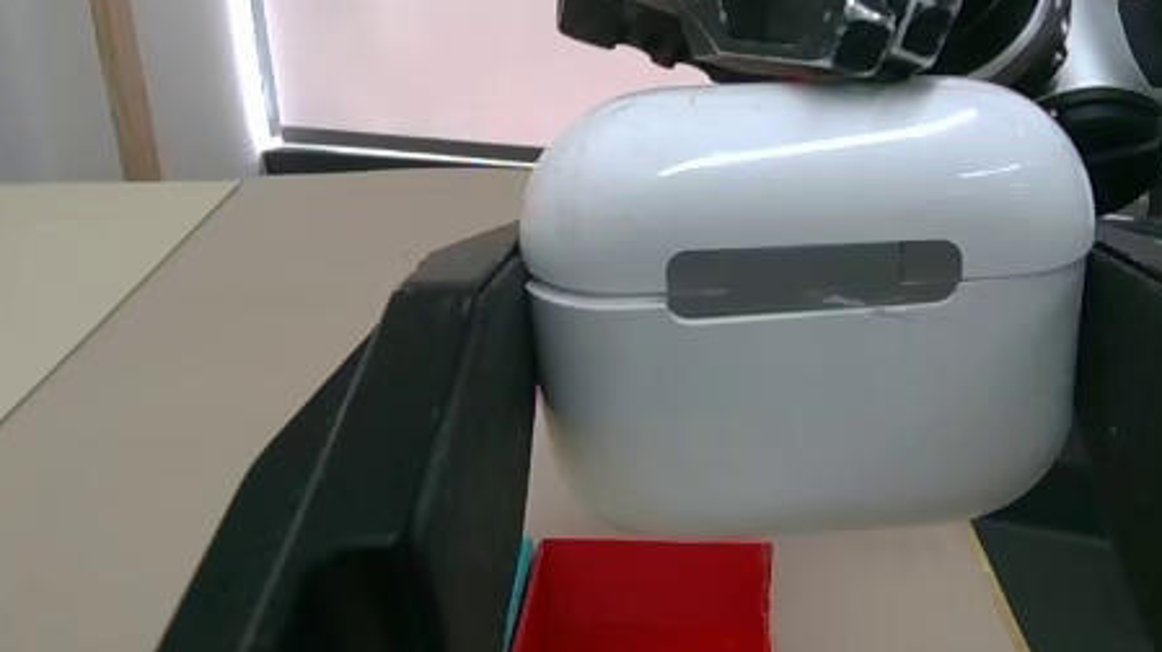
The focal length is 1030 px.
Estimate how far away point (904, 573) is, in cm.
33.4
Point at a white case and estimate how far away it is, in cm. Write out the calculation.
Position in the image: (803, 301)
Endpoints: (535, 312), (1078, 303)
Span in pixels = √((1078 - 535)² + (312 - 303)²) = 543 px
Actual span ≈ 4.8 cm
Depth = focal length × actual span / span in pixels = 1030 × 4.8 / 543 = 9.1 cm
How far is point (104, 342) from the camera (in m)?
0.500
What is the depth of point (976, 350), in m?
0.090
